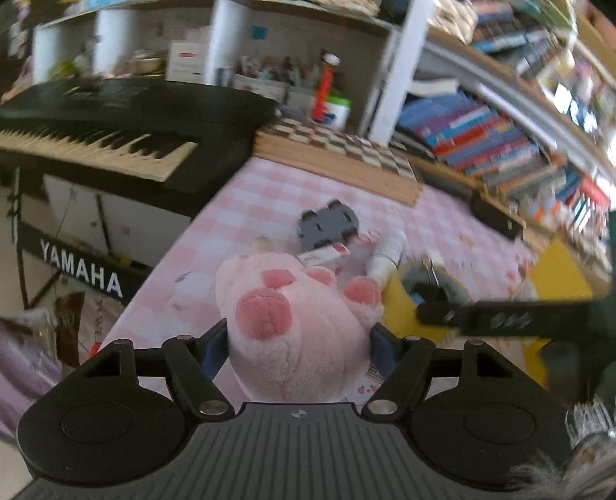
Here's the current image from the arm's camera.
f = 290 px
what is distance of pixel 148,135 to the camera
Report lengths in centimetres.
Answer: 39.7
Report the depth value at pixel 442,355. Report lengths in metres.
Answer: 0.086
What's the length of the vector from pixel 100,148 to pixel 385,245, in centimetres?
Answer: 43.6
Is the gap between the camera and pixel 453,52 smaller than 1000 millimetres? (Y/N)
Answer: Y
